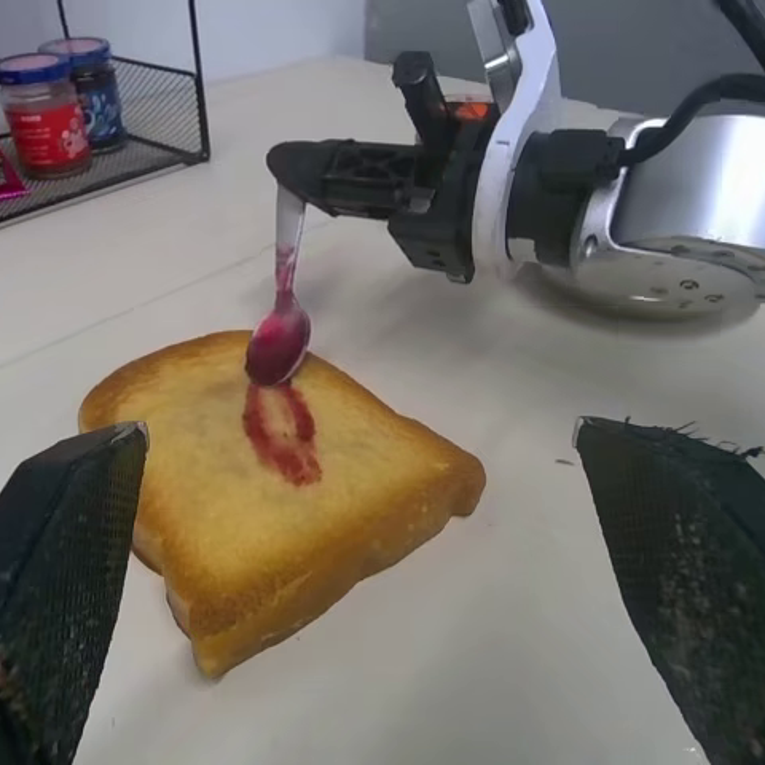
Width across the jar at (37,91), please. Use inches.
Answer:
approximately 2 inches
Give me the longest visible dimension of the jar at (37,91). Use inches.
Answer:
approximately 4 inches
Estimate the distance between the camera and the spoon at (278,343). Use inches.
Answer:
approximately 10 inches
